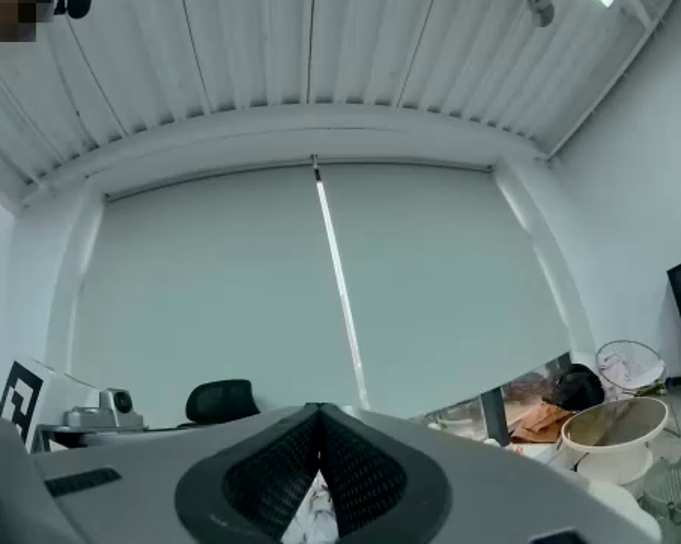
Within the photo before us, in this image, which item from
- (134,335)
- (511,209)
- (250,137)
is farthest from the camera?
(511,209)

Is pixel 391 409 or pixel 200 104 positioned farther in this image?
pixel 200 104

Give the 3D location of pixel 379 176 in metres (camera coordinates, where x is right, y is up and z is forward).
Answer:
(0.317, 0.762, 1.761)

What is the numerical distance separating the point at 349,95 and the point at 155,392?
2.40m

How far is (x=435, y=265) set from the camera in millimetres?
1455

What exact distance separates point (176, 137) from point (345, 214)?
4.457ft

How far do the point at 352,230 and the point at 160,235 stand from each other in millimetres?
1298

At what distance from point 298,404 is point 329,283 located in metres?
0.67

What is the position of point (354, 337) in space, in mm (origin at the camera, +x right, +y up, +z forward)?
(75, -344, 1165)

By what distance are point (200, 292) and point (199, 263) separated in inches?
7.51

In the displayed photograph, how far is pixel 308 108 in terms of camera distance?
5.121 feet

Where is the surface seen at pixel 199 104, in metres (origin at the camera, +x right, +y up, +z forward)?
(-1.018, 1.292, 1.323)

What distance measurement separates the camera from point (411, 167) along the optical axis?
74.37 inches

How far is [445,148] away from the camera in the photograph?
189.5 centimetres

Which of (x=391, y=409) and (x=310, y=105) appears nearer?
(x=391, y=409)

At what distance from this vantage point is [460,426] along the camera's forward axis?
1.31 metres

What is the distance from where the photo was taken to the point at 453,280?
4.688 feet

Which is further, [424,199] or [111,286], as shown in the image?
[424,199]

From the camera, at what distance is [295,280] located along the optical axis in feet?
4.12

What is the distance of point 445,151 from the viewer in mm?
1920

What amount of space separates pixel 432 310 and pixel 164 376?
154.5cm

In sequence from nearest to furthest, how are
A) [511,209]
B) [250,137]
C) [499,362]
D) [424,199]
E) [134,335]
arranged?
[134,335], [499,362], [250,137], [424,199], [511,209]

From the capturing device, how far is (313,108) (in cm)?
156.8
